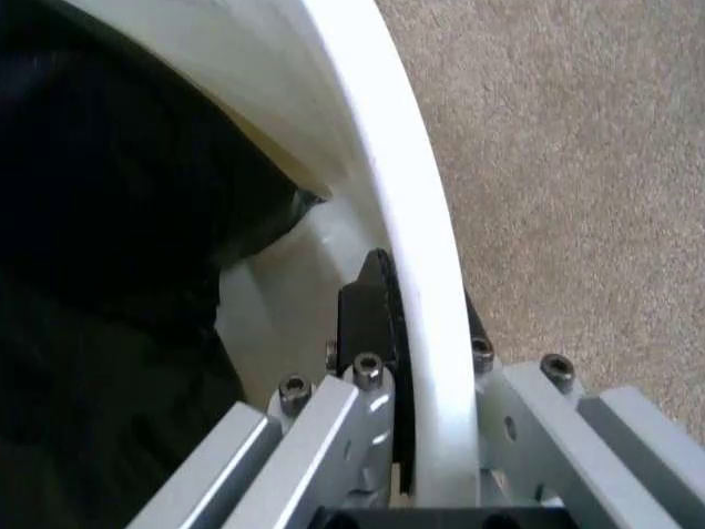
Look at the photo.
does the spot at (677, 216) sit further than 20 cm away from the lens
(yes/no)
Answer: yes
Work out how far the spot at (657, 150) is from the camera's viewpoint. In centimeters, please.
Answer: 31.7 cm
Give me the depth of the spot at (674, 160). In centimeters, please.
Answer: 31.4 cm
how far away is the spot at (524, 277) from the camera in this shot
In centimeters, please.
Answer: 33.1 cm
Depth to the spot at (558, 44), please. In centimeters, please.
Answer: 34.3 cm
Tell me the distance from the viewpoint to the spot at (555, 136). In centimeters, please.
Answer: 33.7 cm
